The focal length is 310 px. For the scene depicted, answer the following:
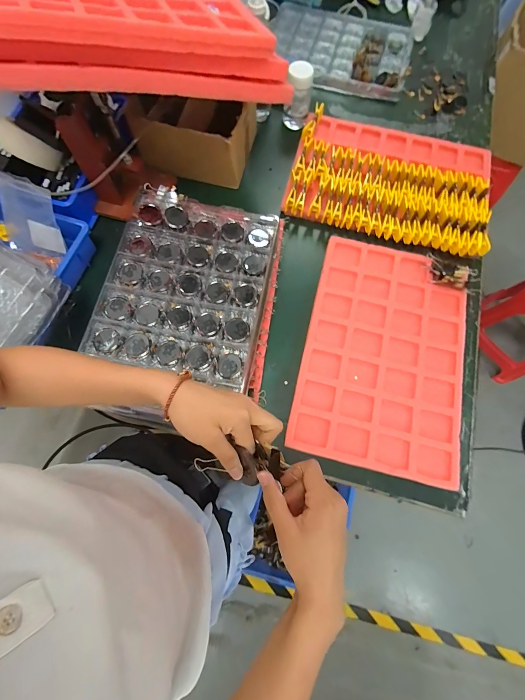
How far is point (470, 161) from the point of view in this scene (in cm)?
82.6

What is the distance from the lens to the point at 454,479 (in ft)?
1.89

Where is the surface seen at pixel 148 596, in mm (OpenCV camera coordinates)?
(-90, 195, 242)

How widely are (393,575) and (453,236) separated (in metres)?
1.33

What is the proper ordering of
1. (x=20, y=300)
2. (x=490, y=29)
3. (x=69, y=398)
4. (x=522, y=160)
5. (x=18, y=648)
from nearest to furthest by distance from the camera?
1. (x=18, y=648)
2. (x=69, y=398)
3. (x=20, y=300)
4. (x=490, y=29)
5. (x=522, y=160)

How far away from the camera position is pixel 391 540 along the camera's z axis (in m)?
1.40

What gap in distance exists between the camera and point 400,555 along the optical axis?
1338 mm

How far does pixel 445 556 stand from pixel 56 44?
1.88m

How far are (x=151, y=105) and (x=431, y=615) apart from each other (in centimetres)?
191.9

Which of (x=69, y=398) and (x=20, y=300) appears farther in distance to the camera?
(x=20, y=300)

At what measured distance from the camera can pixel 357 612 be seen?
1.20m

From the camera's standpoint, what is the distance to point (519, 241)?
166.7 cm

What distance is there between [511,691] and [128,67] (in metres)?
2.10

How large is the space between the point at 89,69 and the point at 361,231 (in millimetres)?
598

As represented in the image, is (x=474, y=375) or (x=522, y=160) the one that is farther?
(x=522, y=160)

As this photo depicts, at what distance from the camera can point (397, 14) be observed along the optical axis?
1105 millimetres

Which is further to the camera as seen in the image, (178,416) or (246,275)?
(246,275)

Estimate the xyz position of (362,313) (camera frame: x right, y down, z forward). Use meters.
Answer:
(0.223, -0.082, 0.685)

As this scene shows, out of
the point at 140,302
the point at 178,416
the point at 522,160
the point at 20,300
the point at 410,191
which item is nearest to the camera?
the point at 178,416

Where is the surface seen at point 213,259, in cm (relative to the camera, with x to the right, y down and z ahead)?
(-9.9, -18.3, 62.1)

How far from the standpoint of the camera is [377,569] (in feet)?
4.34

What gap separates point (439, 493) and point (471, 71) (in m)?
1.28

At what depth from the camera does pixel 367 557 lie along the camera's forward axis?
4.512 feet
